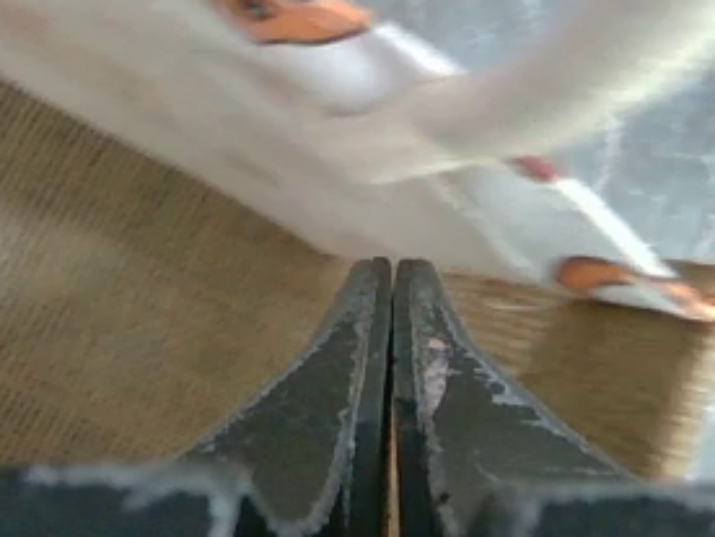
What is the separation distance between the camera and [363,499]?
0.077 m

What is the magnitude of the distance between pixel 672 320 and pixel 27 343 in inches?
5.80

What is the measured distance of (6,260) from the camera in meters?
0.236

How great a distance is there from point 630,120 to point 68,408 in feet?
0.562

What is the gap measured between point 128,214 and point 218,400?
0.167 feet

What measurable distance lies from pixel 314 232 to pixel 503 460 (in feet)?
0.545

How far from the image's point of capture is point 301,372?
4.01 inches

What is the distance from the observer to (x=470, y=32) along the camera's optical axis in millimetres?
271

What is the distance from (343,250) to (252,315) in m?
0.029

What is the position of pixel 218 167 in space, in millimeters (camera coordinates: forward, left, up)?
(222, 30, 22)

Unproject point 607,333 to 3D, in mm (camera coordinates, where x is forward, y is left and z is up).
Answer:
(172, -42, -11)

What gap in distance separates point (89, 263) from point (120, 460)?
0.047 meters

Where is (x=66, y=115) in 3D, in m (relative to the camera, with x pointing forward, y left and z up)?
(0.235, 0.068, 0.036)

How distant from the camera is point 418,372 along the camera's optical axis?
0.100 m

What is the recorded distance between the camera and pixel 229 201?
24.9 centimetres

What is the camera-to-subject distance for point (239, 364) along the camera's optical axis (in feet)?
0.841

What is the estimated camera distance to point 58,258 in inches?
9.43

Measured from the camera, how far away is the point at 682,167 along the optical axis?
11.72 inches
